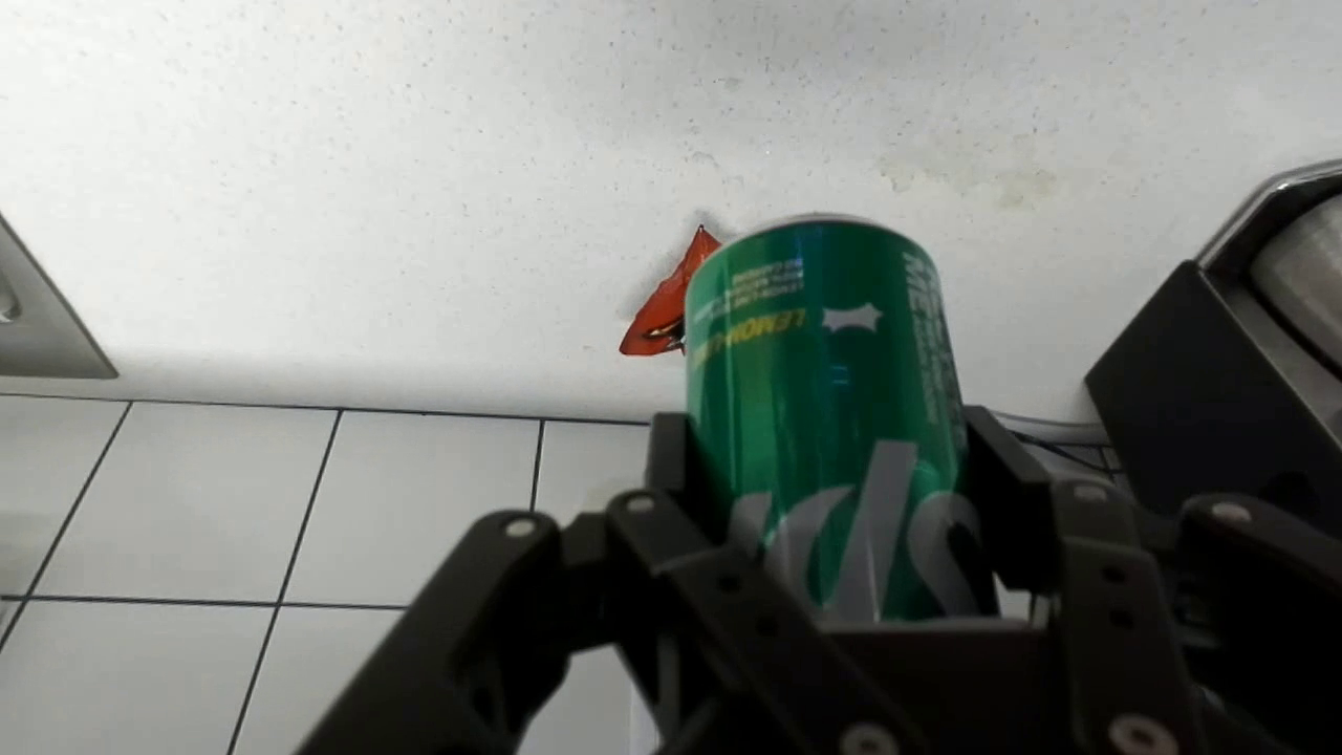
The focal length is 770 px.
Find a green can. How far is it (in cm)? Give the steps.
Location: (826, 417)
Edges: (697, 446), (960, 404)
Apparent size = √((960 - 697)² + (446 - 404)²) = 266 px
Physical size ≈ 5.1 cm
Depth = focal length · physical size / apparent size = 770 · 5.1 / 266 = 14.8 cm
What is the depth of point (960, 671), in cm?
8.8
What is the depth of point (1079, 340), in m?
0.707
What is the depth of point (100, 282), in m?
0.634
